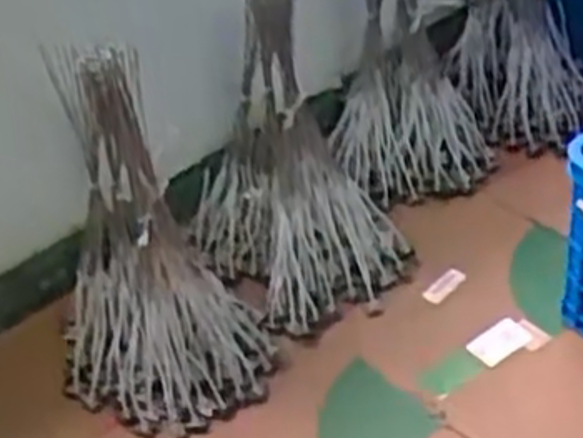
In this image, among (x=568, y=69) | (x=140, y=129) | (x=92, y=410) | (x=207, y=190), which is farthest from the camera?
(x=568, y=69)

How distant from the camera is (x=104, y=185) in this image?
65.55 inches

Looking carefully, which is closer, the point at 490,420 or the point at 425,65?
the point at 490,420

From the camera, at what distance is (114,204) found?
5.585 feet

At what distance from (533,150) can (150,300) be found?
0.826 m

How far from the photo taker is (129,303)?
1.751m

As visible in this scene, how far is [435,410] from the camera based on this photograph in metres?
1.642

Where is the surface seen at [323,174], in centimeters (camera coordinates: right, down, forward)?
(5.8, -7.9, 194.2)

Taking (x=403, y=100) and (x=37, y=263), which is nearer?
(x=37, y=263)

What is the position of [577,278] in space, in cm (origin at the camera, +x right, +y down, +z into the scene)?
(44.5, 9.3, 166.8)

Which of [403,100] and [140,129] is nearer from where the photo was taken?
[140,129]

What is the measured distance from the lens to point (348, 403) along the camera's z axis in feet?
5.283

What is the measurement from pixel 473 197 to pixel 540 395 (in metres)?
0.481

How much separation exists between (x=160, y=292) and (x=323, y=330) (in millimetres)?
299

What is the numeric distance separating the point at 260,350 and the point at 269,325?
0.059 meters

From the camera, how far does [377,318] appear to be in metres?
1.852

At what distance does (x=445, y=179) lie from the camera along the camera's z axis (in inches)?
83.57

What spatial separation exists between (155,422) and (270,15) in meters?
0.661

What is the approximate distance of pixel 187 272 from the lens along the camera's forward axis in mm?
1768

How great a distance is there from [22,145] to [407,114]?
72.8 centimetres

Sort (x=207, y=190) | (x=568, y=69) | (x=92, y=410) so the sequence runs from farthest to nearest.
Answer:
(x=568, y=69) → (x=207, y=190) → (x=92, y=410)

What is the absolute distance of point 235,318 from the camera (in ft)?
5.938

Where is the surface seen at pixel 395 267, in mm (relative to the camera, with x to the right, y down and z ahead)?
(185, 86, 1923)
